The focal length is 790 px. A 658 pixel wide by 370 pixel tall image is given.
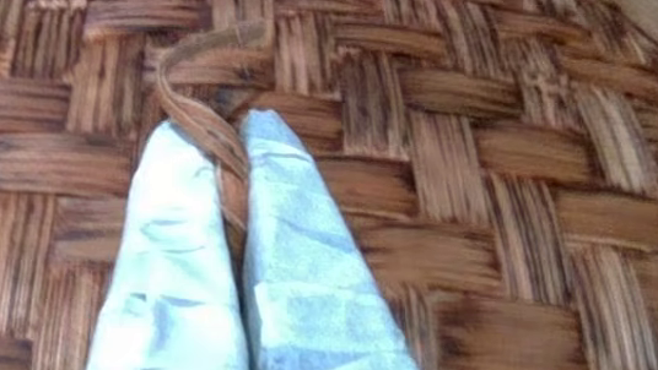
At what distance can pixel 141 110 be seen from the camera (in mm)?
161

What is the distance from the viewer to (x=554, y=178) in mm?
174

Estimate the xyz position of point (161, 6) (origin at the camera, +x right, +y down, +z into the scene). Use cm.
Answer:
(-3.8, -4.0, 17.3)

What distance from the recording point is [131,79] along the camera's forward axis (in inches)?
6.45

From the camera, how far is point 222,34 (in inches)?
6.76

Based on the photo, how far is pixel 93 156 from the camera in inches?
6.12

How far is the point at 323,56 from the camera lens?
175 mm

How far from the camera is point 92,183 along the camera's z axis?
0.503 feet

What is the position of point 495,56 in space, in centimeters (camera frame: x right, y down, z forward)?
(3.5, -2.8, 18.6)

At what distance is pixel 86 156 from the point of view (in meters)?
0.155

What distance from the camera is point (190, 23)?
17.2 cm

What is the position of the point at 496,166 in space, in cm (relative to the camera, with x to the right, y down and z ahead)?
(3.2, -0.4, 17.2)
